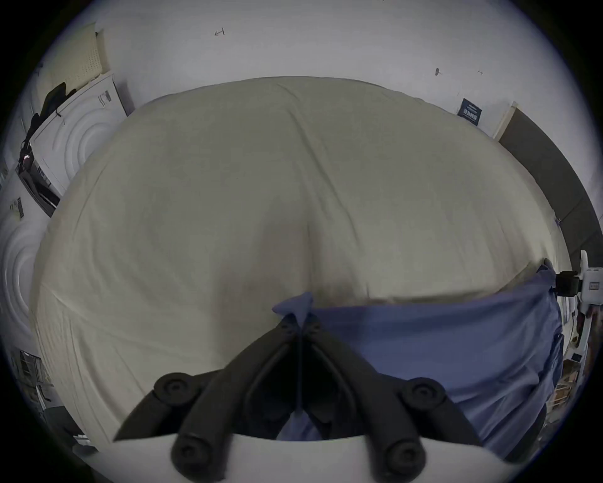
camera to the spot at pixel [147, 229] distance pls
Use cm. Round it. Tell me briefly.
The spot at pixel [147, 229] is at a depth of 16 centimetres.
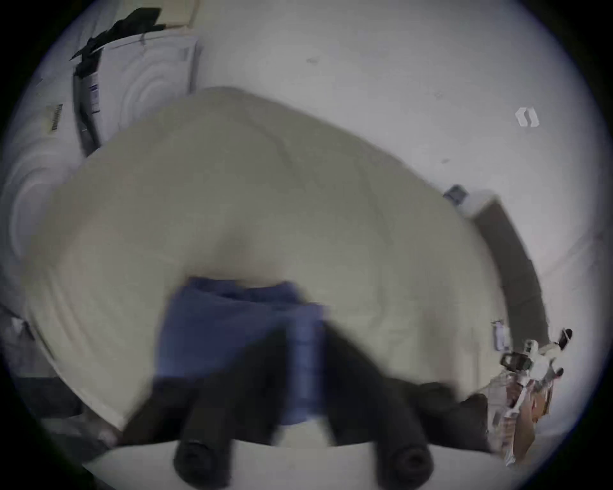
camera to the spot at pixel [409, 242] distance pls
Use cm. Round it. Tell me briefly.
The spot at pixel [409, 242] is at a depth of 47 centimetres.
